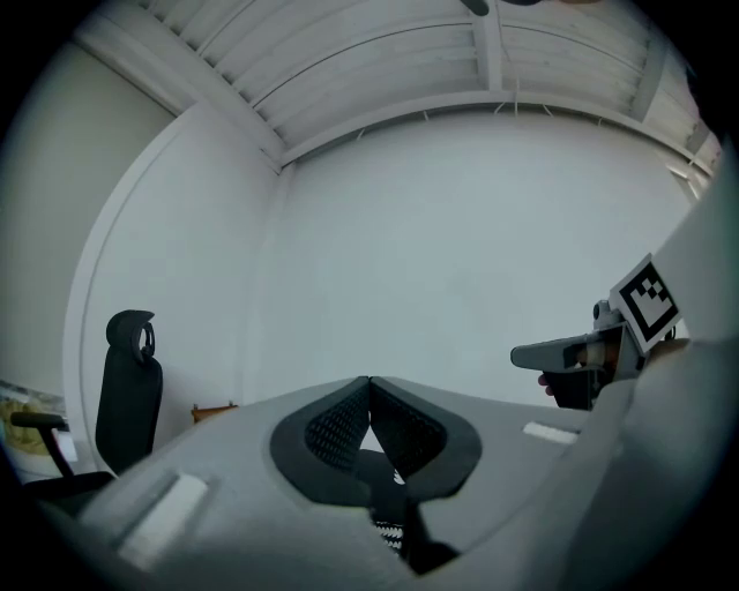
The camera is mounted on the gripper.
i need the depth for pixel 407,401
Reply in plain English.
Answer:
Looking through the camera, pixel 407,401 is about 7.2 cm away.
Distance, pixel 392,304 to pixel 234,166? Reply in plain English.
Answer:
The Euclidean distance from pixel 392,304 to pixel 234,166 measures 153.3 cm.
Compute the depth of pixel 281,188 in camera coordinates. Reply in plain English.
Answer:
From the look of it, pixel 281,188 is 131.5 cm from the camera.
Distance of pixel 420,225 from the lens? Reply in plain English.
Answer:
From where the picture was taken, pixel 420,225 is about 78.4 cm away.
Estimate the distance between the camera and pixel 366,184. Reply in plain English.
Answer:
From the viewpoint of this photo, pixel 366,184 is 100.3 cm away.
what is distance of pixel 234,166 to the camera
Reply in plain English.
Answer:
Pixel 234,166 has a depth from the camera of 95.8 cm.
From the viewpoint of this shot, is pixel 438,305 under 110 cm away? True or false?
Answer:
true
I want to know how far pixel 281,188 is from pixel 438,305. Reply in plain English.
Answer:
The direct distance between pixel 281,188 and pixel 438,305 works out to 158.1 cm.
